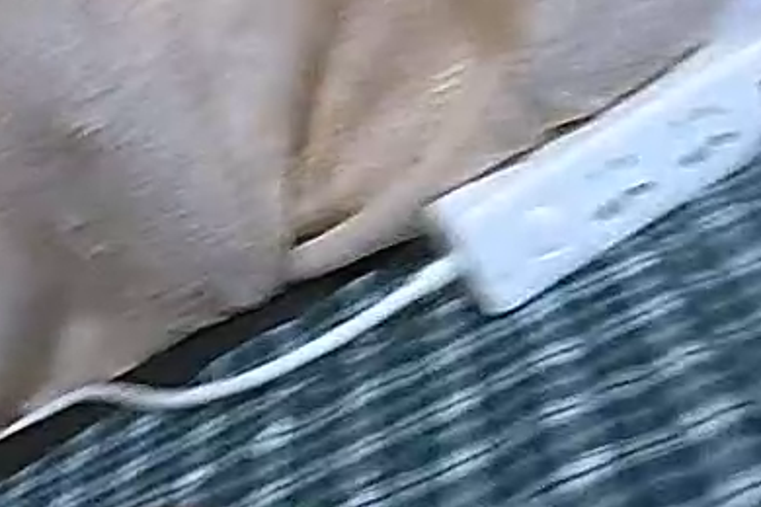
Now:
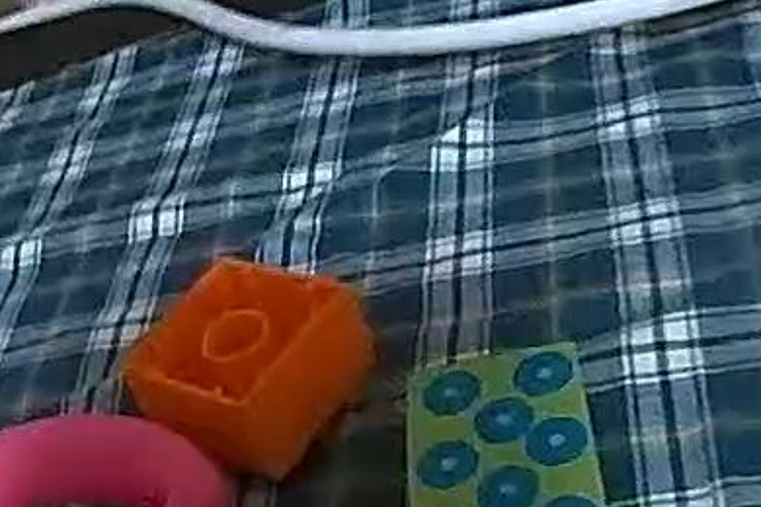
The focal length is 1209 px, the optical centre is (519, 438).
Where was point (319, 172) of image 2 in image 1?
[202, 471]
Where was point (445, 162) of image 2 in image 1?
[268, 446]
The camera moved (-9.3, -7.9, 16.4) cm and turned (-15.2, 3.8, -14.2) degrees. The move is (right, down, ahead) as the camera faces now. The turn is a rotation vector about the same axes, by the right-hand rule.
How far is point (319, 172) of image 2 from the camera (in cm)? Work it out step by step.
Match in image 1: (202, 471)
Lens distortion: too large to triangulate
Depth by eye ≈ 27.7 cm
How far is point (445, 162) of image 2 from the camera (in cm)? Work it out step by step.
Match in image 1: (268, 446)
Lens distortion: small
Without the rotation = (268, 446) rotated by (15.2, -3.8, 14.2) degrees = (218, 42)
Parallax in x = 218 − 445 = -227 px
Pixels from centre = 218 − 519 = -301 px
Depth = (focal length × move right − pixels from centre × move ahead) ÷ parallax = (1209 × (-9.3) − (-301) × 16.4) ÷ (-227) = (-11243.7 − (-4936.4)) ÷ (-227) = -6307.3 ÷ (-227) = 27.8 cm
